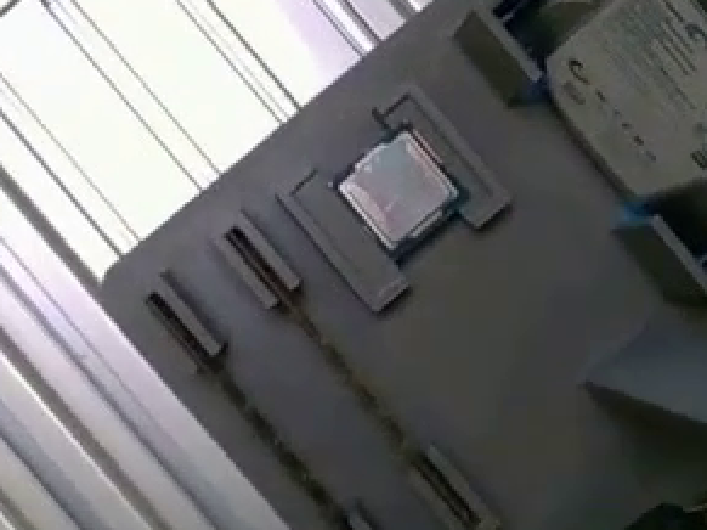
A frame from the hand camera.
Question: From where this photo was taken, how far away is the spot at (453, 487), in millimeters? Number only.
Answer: 337

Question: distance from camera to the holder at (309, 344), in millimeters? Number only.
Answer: 350

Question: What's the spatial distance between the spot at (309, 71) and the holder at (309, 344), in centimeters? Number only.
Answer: 10.1

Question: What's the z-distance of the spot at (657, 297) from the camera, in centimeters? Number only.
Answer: 36.2

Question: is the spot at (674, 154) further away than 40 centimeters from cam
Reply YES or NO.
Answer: NO.

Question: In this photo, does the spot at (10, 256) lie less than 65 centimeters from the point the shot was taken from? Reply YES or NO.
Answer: YES.

